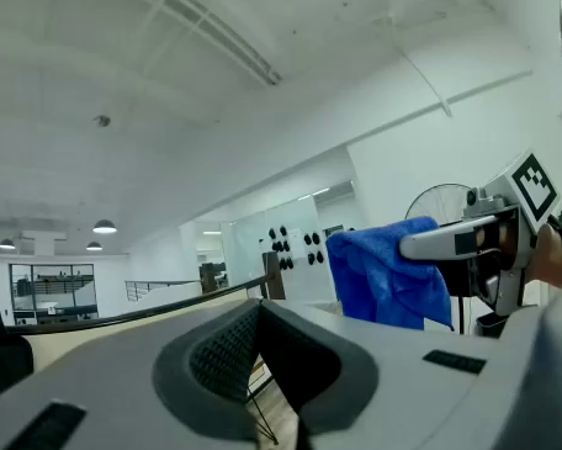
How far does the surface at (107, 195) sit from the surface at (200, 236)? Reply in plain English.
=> The actual distance between the surface at (200, 236) and the surface at (107, 195) is close to 2.60 meters.
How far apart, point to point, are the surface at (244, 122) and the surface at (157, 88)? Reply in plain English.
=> The distance from the surface at (244, 122) to the surface at (157, 88) is 1.33 meters.
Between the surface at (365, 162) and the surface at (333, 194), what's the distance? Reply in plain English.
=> From the surface at (365, 162) to the surface at (333, 194) it is 2.41 meters.
